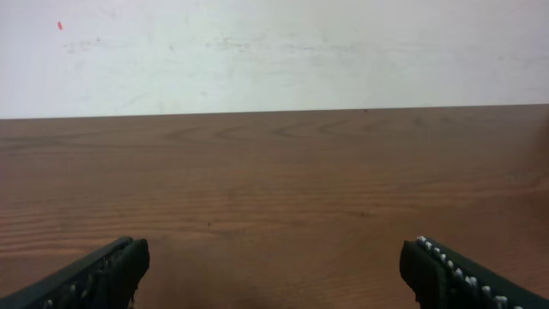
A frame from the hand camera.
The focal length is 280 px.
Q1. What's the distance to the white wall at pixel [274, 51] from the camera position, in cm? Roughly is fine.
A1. I'd estimate 56 cm.

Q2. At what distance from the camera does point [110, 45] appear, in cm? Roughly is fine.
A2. Roughly 49 cm.

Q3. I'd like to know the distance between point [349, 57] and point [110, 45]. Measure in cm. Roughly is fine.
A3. Roughly 47 cm.

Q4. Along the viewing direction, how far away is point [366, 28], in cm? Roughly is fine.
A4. Depth: 58 cm.

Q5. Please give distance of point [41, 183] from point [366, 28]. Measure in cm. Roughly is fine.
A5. approx 62 cm

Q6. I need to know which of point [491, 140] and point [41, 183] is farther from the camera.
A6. Farther: point [491, 140]

